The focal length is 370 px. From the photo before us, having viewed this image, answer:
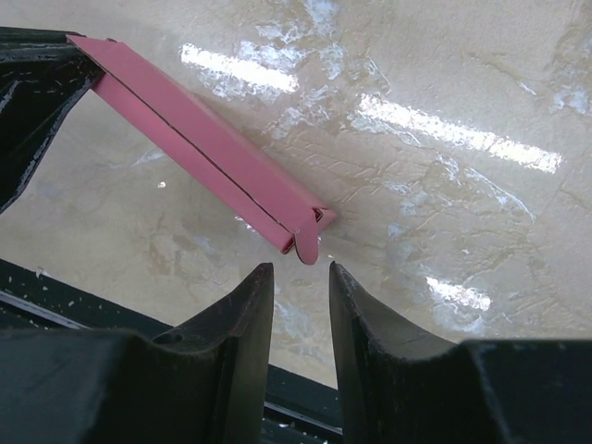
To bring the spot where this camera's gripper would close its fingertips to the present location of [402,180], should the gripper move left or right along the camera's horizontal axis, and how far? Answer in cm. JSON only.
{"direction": "right", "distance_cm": 6.4}

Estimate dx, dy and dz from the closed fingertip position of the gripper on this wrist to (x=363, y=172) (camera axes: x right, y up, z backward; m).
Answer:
(0.040, 0.053, -0.083)

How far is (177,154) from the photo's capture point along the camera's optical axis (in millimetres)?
165

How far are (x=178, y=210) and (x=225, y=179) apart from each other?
0.373 ft

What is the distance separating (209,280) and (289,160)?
0.345ft

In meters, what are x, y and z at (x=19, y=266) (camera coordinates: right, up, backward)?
(-0.233, -0.032, -0.295)

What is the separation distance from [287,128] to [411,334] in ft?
0.609

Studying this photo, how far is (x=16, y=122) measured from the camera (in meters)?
0.144

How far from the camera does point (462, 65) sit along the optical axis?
212 millimetres

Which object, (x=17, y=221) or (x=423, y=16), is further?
(x=17, y=221)

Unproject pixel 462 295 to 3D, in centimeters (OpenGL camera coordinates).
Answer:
(10.3, -4.4, -23.4)

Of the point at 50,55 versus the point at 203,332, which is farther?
the point at 50,55

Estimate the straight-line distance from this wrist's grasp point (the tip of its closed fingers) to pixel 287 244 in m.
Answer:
0.016

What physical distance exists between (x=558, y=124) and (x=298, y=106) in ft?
0.506

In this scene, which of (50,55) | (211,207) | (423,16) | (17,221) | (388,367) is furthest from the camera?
(17,221)

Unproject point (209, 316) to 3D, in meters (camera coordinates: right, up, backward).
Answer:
(-0.023, -0.022, -0.089)

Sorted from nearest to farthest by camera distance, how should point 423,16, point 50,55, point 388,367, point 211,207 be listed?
point 388,367 < point 50,55 < point 423,16 < point 211,207

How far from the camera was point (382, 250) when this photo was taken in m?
0.239

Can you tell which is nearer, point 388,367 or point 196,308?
point 388,367

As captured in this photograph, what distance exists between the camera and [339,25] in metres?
0.221

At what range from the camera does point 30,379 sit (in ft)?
0.103

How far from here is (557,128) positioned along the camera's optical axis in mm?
209

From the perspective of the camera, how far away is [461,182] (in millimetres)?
223

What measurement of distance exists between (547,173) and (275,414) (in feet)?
0.812

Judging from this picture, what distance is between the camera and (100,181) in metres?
0.268

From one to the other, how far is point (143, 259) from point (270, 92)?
0.153 metres

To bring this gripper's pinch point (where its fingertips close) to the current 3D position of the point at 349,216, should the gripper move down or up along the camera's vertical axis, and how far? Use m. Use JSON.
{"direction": "up", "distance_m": 0.025}
